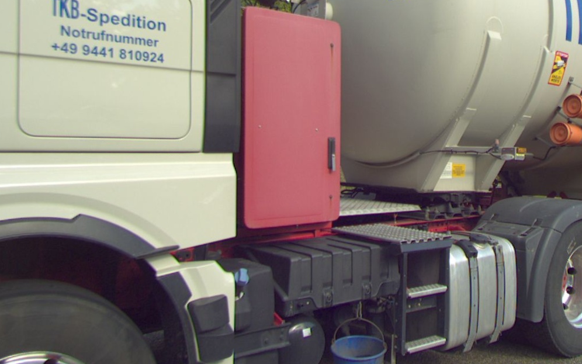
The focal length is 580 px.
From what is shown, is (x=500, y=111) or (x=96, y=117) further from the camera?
(x=500, y=111)

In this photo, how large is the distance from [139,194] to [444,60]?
7.27 feet

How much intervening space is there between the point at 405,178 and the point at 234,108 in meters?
1.78

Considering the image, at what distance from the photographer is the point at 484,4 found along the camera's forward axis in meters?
3.57

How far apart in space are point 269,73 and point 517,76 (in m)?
1.98

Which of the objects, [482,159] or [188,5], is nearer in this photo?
[188,5]

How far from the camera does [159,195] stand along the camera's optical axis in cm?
234

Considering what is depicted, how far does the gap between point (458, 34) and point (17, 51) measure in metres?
2.54

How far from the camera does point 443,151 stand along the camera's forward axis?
404cm

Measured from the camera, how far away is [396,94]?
3.90 metres

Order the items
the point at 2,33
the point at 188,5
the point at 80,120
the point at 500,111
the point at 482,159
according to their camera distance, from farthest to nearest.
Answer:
the point at 482,159, the point at 500,111, the point at 188,5, the point at 80,120, the point at 2,33

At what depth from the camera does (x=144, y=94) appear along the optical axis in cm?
233

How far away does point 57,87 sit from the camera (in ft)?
7.09

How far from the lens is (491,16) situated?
364cm

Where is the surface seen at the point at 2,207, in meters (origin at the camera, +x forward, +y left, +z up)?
(2.08, 0.93, -0.07)

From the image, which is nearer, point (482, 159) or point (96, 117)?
point (96, 117)

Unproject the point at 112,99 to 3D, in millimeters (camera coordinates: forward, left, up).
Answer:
(2259, 650, 299)

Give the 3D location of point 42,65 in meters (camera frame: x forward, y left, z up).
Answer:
(2.13, 0.85, 0.39)

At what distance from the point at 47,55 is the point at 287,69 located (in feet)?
3.93

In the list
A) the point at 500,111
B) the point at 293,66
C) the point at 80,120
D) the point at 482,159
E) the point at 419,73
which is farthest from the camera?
the point at 482,159

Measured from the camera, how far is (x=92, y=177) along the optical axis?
2212mm

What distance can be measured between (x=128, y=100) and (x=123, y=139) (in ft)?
0.47

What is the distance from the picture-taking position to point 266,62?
2.92 metres
